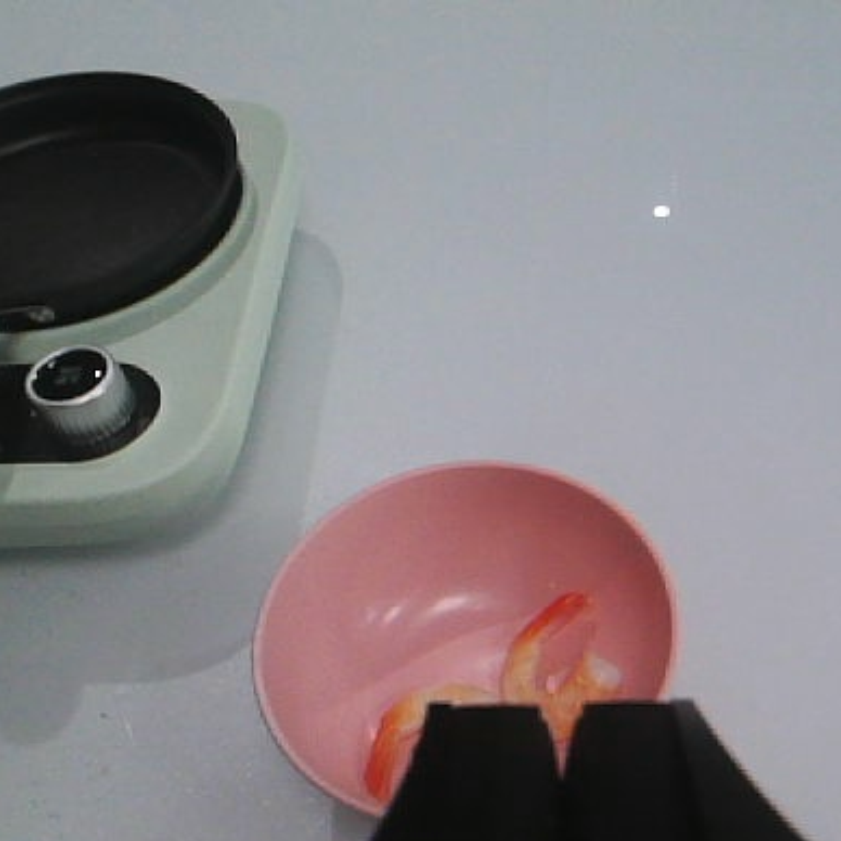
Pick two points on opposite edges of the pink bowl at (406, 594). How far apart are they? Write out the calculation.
True span: about 13.5 cm
Edges: (259, 697), (644, 539)
Span in pixels = sqrt((644 - 259)^2 + (697 - 539)^2) = 416 px
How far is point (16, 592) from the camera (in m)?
0.42
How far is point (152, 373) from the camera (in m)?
0.41
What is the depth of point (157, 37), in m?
0.69
